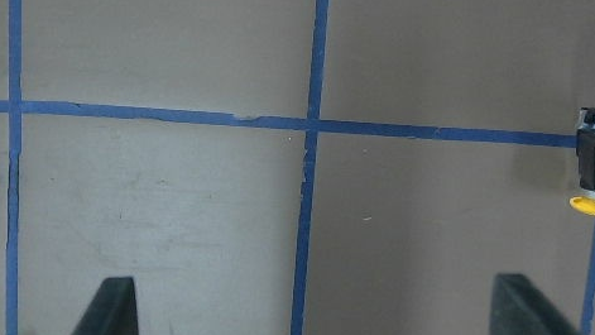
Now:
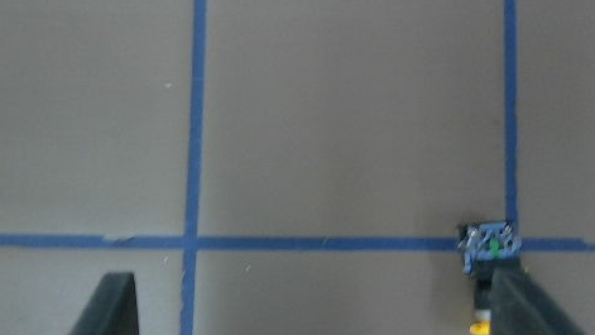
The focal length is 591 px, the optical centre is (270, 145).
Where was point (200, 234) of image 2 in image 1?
[321, 118]
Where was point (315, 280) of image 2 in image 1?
[424, 163]
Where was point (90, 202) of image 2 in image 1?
[221, 82]
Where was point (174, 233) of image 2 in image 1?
[298, 115]
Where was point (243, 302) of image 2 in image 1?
[357, 180]
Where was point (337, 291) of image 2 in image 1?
[444, 174]
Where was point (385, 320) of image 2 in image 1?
[485, 202]
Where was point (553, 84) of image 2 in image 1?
out of view
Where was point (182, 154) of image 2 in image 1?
[308, 41]
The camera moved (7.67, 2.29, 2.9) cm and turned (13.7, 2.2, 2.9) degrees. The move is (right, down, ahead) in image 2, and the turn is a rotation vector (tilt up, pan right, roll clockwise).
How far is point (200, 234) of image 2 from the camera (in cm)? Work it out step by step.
Match in image 1: (321, 118)
Lens distortion: small
Corrected for the turn = (321, 118) rotated by (-13.7, -2.2, -2.9) degrees = (301, 259)
Shift in x = 301 - 200 = 101 px
Pixels from centre = 301 - 270 = 31 px
Depth = (focal length × move right - pixels from centre × move ahead) / shift = (591 × 7.67 - 31 × 2.9) / 101 = (4532.97 - 89.9) / 101 = 4443.07 / 101 = 44.0 cm
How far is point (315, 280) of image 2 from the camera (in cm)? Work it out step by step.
Match in image 1: (424, 163)
Lens distortion: small
Corrected for the turn = (424, 163) rotated by (-13.7, -2.2, -2.9) degrees = (409, 300)
Shift in x = 409 - 315 = 94 px
Pixels from centre = 409 - 270 = 139 px
Depth = (focal length × move right - pixels from centre × move ahead) / shift = (591 × 7.67 - 139 × 2.9) / 94 = (4532.97 - 403.1) / 94 = 4129.87 / 94 = 43.9 cm
